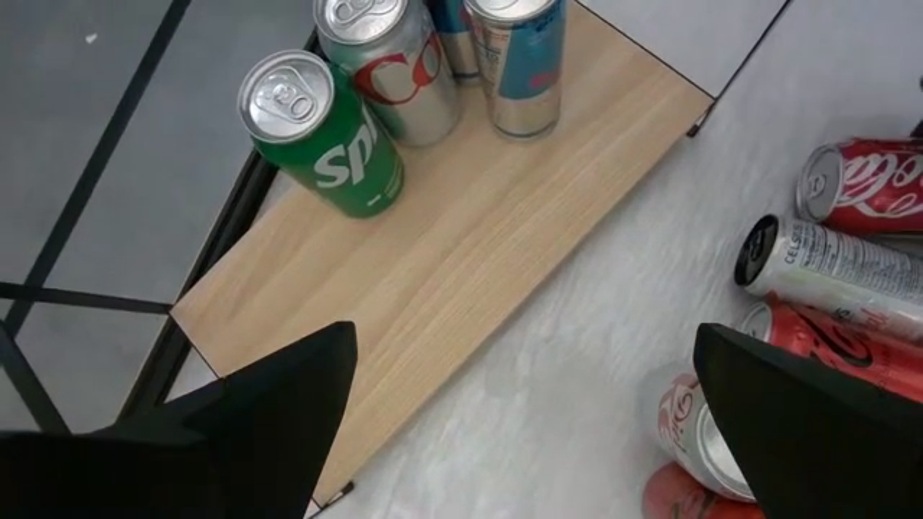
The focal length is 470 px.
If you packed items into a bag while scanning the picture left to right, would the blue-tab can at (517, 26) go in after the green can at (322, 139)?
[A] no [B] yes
[B] yes
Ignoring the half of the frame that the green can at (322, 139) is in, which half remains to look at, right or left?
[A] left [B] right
[B] right
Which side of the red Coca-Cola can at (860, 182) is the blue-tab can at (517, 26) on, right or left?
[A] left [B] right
[A] left
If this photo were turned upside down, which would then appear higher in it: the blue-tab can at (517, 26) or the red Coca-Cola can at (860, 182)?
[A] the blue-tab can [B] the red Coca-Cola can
[B] the red Coca-Cola can
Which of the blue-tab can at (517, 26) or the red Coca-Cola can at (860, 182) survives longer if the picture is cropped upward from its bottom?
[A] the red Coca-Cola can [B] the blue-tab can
[B] the blue-tab can
